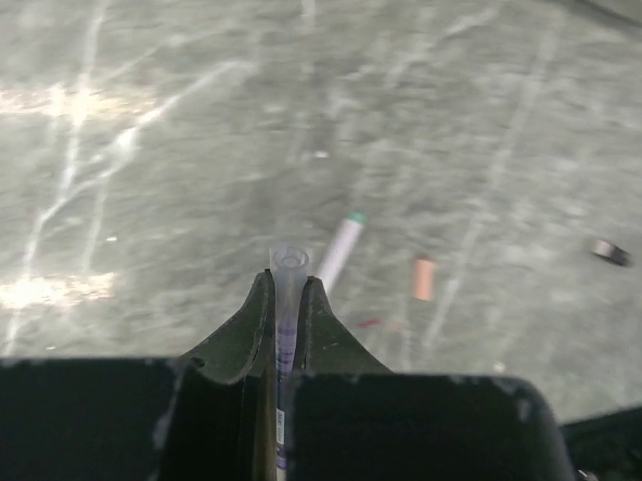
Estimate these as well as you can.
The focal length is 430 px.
camera range to the point at (x=25, y=259)	242 millimeters
farther of the point at (x=33, y=427) and the point at (x=519, y=249)	the point at (x=519, y=249)
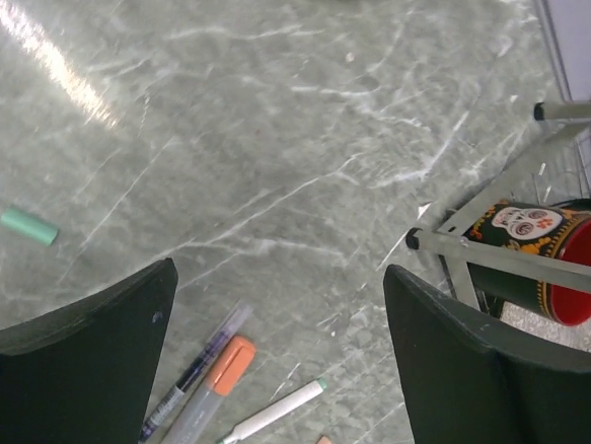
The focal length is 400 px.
camera range to the point at (x=364, y=340)	410 millimeters
farther of the point at (x=336, y=34) and the point at (x=572, y=203)	the point at (x=572, y=203)
